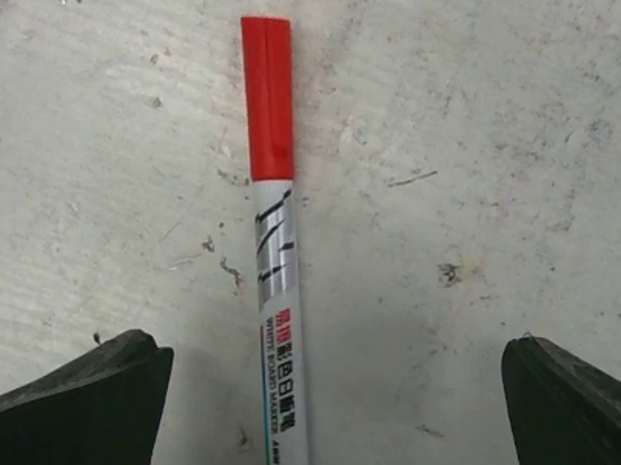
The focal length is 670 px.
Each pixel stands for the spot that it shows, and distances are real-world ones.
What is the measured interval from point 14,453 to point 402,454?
11.6 centimetres

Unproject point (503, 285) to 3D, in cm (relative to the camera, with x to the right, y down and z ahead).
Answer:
(5.1, 1.4, 17.4)

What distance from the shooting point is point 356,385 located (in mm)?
174

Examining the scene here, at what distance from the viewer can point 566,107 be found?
0.173m

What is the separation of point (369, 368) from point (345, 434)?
19 mm

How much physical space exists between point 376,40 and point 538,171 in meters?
0.054

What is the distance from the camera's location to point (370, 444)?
6.86 inches

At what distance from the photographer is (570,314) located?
173 mm

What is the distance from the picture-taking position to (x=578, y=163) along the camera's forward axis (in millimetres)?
173

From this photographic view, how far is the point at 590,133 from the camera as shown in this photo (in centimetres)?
17.3

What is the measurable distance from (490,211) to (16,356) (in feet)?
0.424

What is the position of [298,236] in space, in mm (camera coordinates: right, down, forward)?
(-3, 1, 175)

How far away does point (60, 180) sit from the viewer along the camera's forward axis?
176 mm

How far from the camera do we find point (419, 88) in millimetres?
174

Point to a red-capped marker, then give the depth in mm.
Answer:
(279, 311), 172 mm
